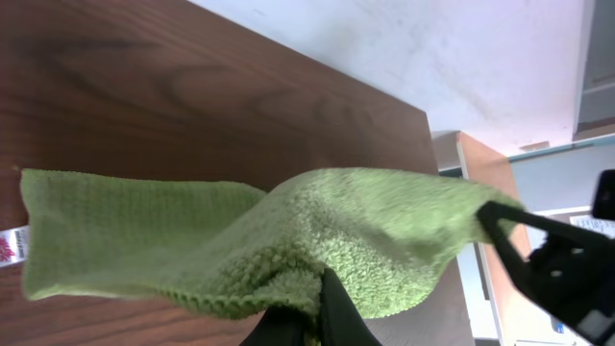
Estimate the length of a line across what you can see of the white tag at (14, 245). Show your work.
Actual span ≈ 2.1 cm
Edges: (14, 228), (14, 262)
Span in pixels = 262 − 228 = 34 px
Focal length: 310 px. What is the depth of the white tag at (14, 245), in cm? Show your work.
Distance from the camera = focal length × actual span / span in pixels = 310 × 2.1 / 34 = 19.1 cm
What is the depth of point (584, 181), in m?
2.26
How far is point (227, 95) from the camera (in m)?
0.35
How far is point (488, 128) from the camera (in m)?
1.22
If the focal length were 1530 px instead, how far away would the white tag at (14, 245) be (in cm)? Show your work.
Distance from the camera = focal length × actual span / span in pixels = 1530 × 2.1 / 34 = 94.5 cm
